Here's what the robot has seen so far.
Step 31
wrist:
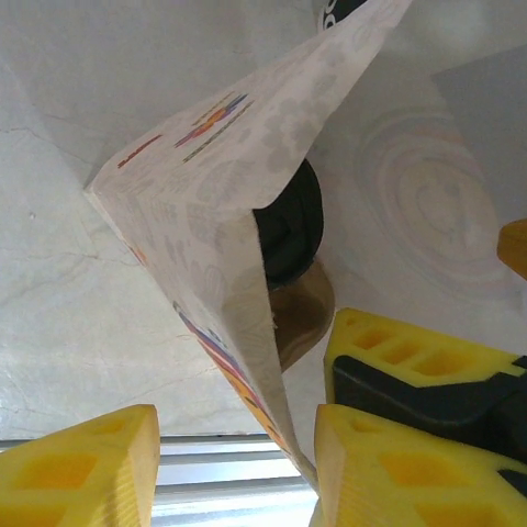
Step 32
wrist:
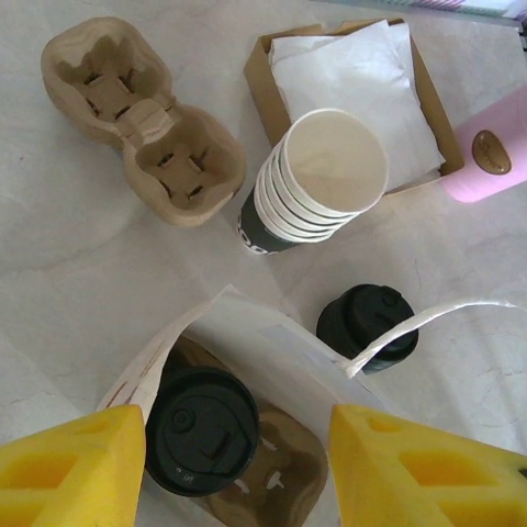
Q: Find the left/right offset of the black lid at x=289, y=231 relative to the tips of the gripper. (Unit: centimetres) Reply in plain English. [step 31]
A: 2.9 centimetres to the right to line up with the black lid at x=289, y=231.
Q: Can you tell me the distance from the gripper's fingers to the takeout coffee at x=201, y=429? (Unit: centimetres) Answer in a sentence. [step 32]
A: The takeout coffee at x=201, y=429 is 21.6 centimetres away.
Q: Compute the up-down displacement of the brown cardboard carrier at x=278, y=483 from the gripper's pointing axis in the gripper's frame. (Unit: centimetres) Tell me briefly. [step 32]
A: Should be 31.3 centimetres down.
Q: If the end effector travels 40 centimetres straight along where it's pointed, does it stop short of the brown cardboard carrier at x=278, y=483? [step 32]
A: No.
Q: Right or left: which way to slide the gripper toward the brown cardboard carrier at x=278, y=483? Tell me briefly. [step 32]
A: Right.
